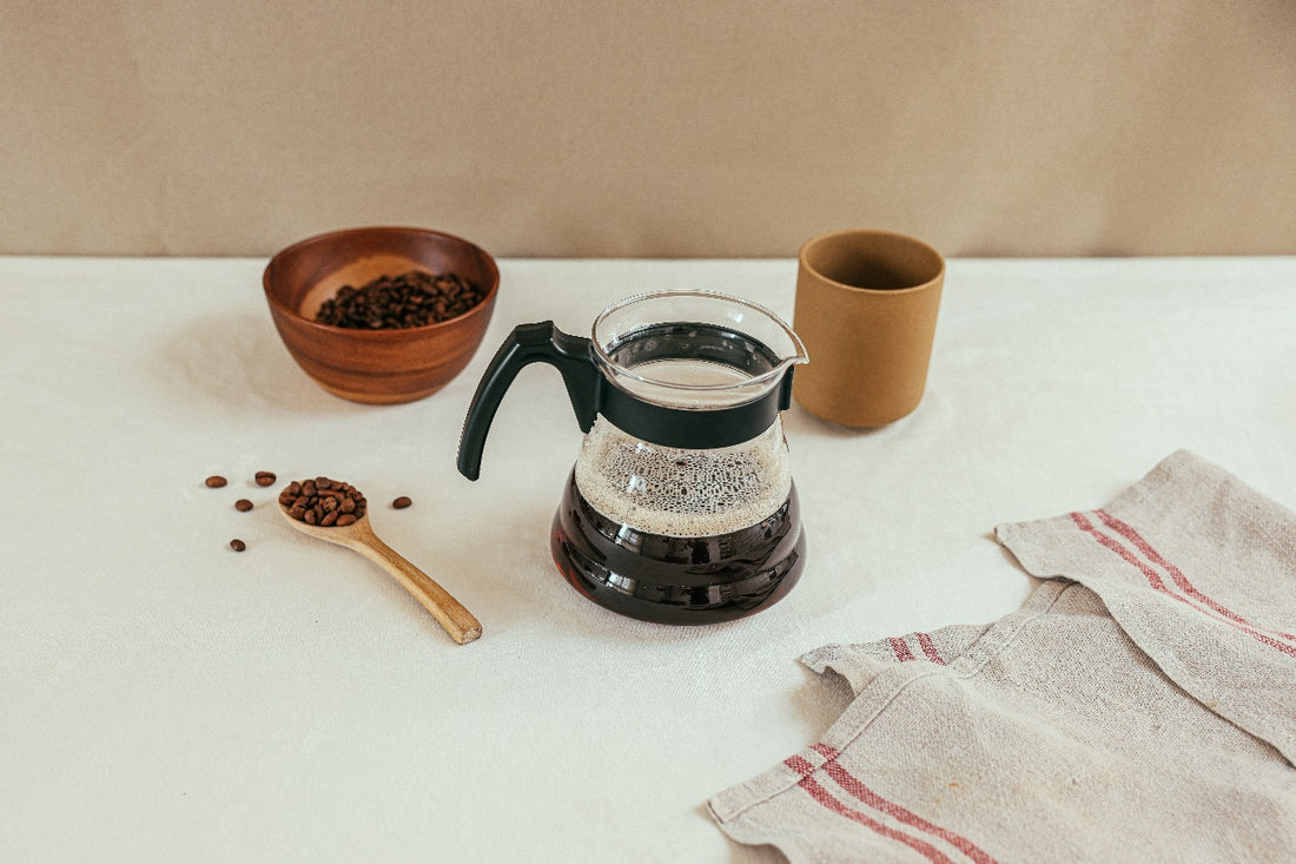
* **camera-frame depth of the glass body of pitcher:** 69.4 centimeters
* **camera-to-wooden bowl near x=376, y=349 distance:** 82.1 centimeters
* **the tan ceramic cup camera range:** 81.0 centimeters
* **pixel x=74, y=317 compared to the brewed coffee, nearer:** the brewed coffee
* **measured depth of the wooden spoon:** 73.4 centimeters
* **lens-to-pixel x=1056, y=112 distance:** 97.4 centimeters
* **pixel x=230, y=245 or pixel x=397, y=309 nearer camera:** pixel x=397, y=309
